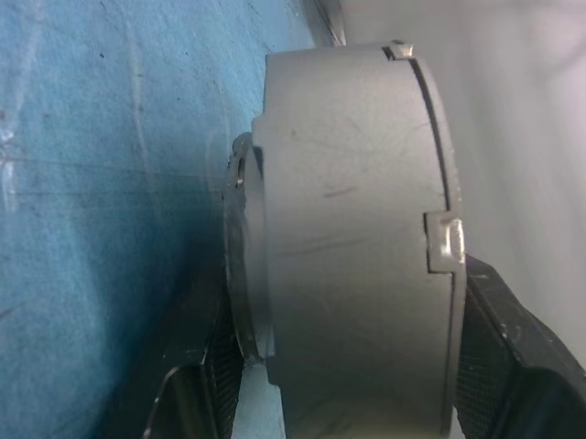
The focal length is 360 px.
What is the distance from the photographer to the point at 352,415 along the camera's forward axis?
0.07 m

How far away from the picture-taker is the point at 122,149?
0.270 feet

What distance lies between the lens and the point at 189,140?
0.367 ft

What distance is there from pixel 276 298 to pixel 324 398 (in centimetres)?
2.1

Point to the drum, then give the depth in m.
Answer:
(347,229), 0.057 m

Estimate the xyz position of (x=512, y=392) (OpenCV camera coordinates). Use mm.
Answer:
(38, 29, 60)

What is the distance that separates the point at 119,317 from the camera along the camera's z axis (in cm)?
7.0

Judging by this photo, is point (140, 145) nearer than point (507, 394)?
No

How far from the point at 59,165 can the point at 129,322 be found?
1.29 inches

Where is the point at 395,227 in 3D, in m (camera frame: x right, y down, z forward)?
(0.016, 0.001, 0.057)

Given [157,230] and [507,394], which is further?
[157,230]

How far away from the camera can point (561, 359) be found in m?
0.06

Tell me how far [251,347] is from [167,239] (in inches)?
1.35

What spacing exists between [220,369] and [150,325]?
0.02 metres

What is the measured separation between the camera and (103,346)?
66mm

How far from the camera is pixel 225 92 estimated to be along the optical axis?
147 millimetres

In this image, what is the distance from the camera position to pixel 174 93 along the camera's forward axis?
10.8cm
